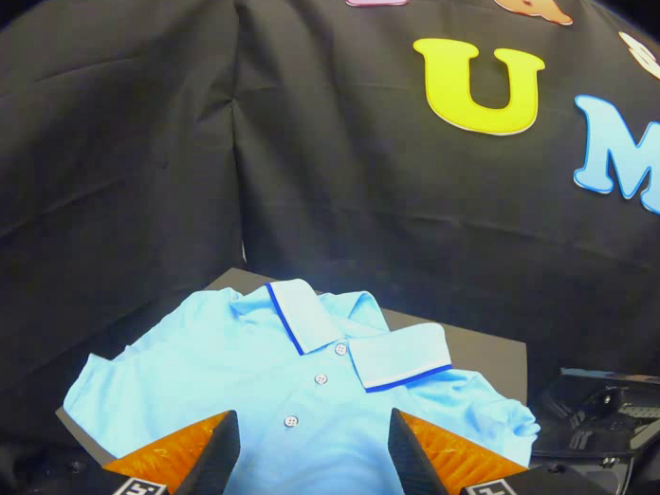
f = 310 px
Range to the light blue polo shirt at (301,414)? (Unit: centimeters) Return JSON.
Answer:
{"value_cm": 18.0}
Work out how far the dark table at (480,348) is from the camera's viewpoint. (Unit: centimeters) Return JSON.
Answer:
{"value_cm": 27.4}
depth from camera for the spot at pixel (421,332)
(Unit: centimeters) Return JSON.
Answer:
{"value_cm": 22.8}
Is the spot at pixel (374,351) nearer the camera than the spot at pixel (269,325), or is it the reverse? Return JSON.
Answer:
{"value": "spot at pixel (374,351)"}
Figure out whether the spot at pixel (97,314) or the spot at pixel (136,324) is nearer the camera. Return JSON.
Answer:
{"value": "spot at pixel (97,314)"}
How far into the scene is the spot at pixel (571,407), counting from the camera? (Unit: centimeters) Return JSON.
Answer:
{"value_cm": 73.2}
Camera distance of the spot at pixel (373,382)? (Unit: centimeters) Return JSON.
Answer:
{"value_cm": 20.8}
